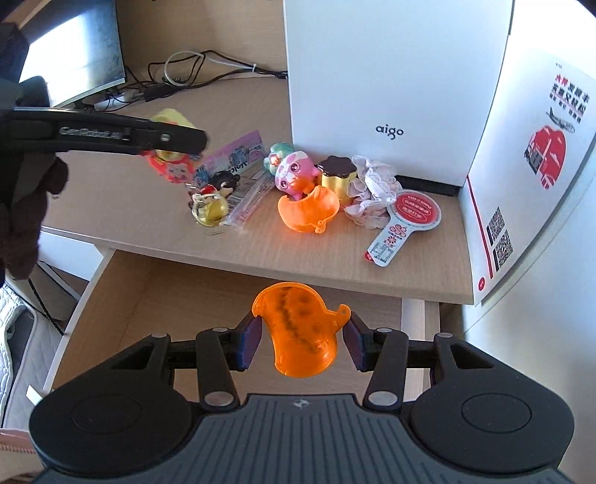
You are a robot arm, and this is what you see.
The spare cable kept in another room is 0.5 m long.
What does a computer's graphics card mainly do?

It mainly processes and renders the images that are shown on a display.

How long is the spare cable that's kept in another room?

The spare cable is 0.5 m long.

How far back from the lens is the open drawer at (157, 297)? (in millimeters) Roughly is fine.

368 mm

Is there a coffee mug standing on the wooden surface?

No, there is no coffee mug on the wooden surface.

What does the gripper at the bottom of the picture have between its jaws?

A translucent orange ghost-shaped piece

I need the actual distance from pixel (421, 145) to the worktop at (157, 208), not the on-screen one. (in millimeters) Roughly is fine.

307 mm

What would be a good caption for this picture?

A black gripper holds a small orange piece in front of an open drawer, below a desktop scattered with little toys.

